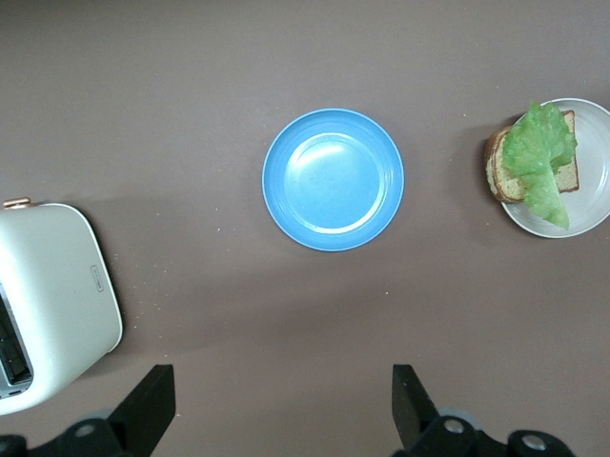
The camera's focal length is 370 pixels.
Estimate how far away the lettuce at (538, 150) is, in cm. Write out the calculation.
Physical span ≈ 14.4 cm
Edge pixels: (533, 212), (543, 106)
Apparent span = √((543 - 533)² + (212 - 106)²) = 106 px
Distance from the camera = focal length · physical span / apparent span = 370 · 14.4 / 106 = 50.3 cm
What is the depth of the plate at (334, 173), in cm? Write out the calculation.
Physical span ≈ 19.8 cm
Edge pixels: (333, 109), (333, 250)
Apparent span = 250 - 109 = 141 px
Distance from the camera = focal length · physical span / apparent span = 370 · 19.8 / 141 = 52.0 cm
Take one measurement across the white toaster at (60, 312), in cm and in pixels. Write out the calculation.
Physical span ≈ 23.8 cm
Edge pixels: (60, 204), (60, 388)
Apparent span = 388 - 204 = 184 px
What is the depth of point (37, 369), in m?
0.39
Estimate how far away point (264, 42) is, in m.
0.51
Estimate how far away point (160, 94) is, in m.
0.52
